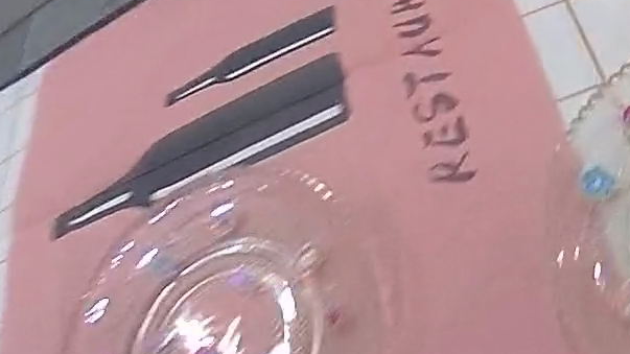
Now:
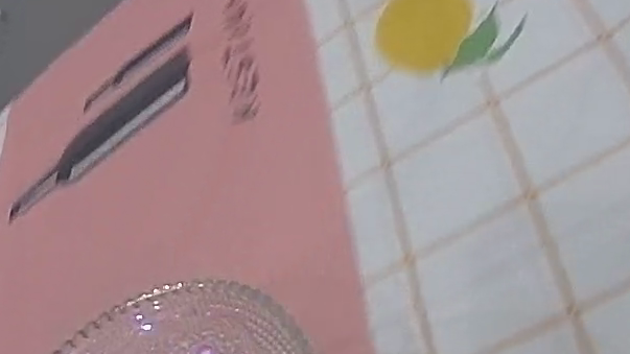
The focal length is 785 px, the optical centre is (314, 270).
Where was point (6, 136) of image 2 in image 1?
[38, 112]
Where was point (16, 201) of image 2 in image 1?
[64, 210]
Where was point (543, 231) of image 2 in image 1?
out of view
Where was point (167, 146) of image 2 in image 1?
[322, 193]
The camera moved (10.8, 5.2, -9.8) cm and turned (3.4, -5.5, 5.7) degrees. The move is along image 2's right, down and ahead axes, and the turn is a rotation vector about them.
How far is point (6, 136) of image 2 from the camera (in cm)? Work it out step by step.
In image 1: (38, 112)
Lens distortion: too large to triangulate
Estimated depth ~ 57.7 cm
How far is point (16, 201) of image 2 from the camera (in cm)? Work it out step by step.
In image 1: (64, 210)
Lens distortion: too large to triangulate
Estimated depth ~ 50.5 cm
